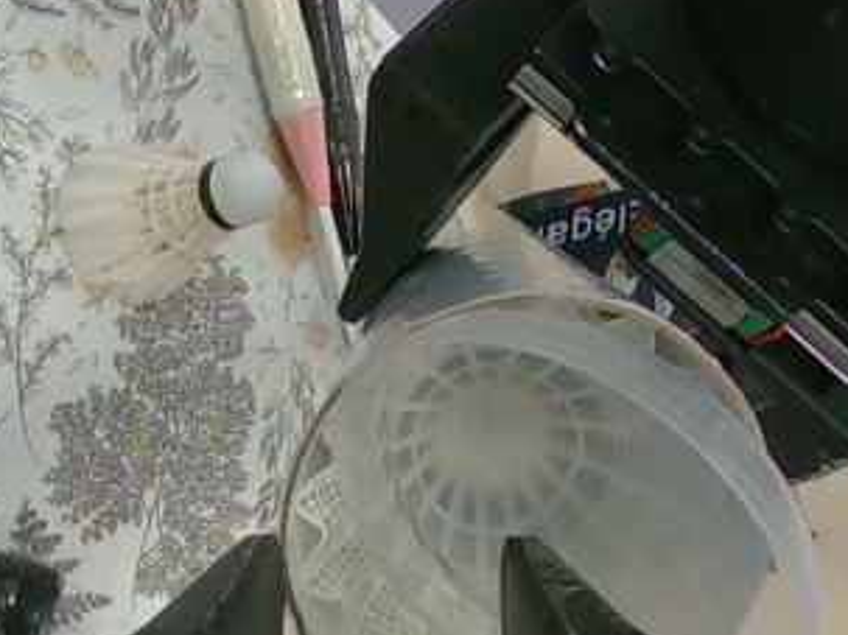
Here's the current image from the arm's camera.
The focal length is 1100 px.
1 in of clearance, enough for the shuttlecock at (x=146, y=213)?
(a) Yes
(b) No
b
